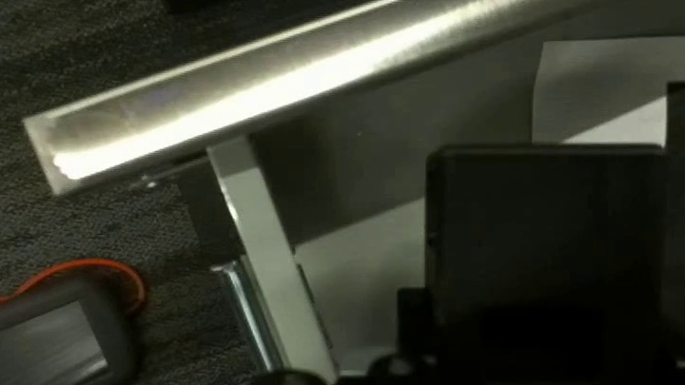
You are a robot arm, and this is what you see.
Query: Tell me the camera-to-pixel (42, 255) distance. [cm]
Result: 90.0 centimeters
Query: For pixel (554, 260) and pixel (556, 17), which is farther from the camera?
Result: pixel (556, 17)
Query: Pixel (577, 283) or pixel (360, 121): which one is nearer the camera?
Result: pixel (577, 283)
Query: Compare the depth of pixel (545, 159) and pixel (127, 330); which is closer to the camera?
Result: pixel (545, 159)
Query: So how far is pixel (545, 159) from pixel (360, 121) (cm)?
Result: 9.7 centimeters
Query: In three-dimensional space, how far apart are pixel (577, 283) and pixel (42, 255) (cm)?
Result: 87.3 centimeters
